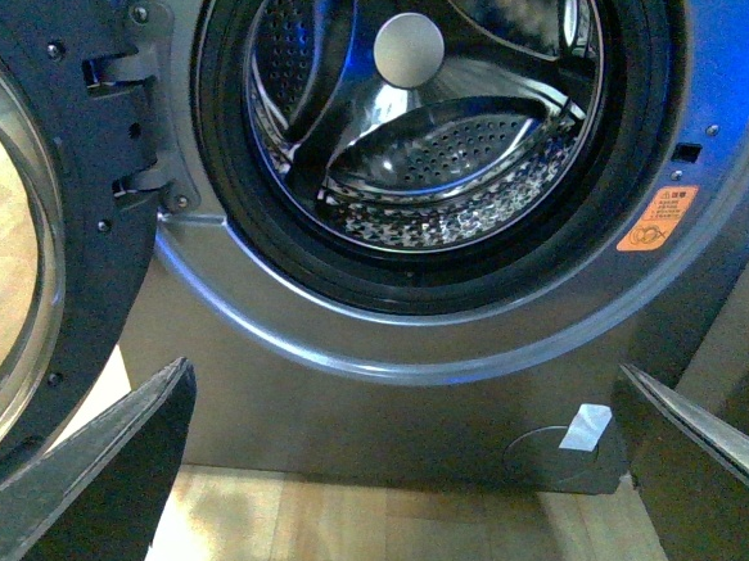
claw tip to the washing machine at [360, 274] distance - 427 mm
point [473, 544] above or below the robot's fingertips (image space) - below
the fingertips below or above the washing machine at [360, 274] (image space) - below
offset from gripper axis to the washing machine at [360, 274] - right: 1 mm, down: 188 mm
